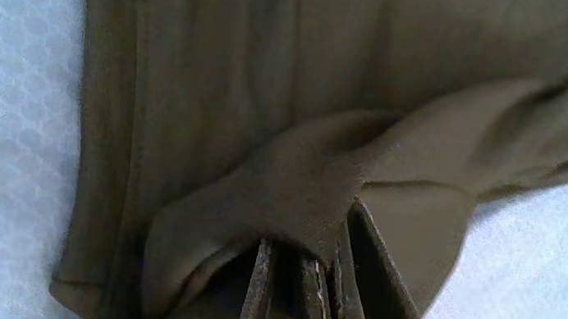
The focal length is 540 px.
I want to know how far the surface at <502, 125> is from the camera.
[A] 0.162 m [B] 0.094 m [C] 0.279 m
C

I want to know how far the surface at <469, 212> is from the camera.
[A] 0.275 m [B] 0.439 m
A

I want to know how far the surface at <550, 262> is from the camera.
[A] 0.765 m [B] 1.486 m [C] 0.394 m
C

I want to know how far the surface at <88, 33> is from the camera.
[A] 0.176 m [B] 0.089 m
A

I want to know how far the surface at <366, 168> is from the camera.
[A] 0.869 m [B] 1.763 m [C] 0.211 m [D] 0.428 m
C

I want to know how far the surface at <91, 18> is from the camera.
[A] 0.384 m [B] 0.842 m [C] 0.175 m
C

